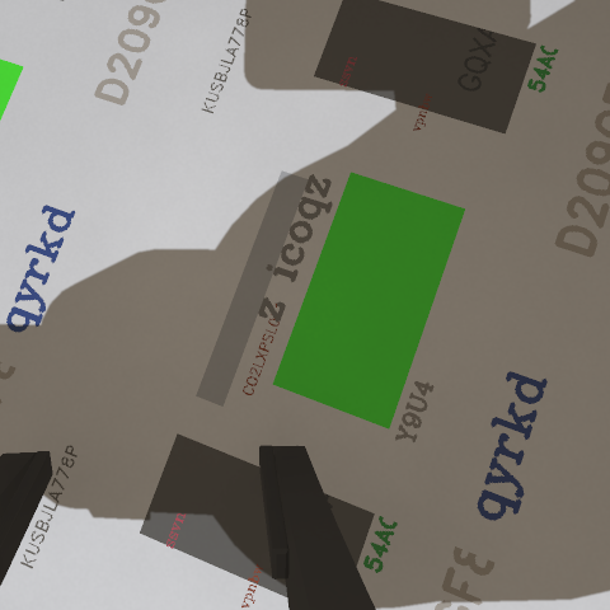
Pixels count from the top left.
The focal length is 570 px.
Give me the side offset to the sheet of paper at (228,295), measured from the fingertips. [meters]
Right: 0.013 meters
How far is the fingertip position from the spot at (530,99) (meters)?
Approx. 0.098 meters
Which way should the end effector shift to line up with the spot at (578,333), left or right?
Right
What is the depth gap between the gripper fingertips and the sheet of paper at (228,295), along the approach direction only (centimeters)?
Approx. 1.7 centimeters
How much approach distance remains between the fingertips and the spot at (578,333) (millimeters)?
Approx. 8 millimeters
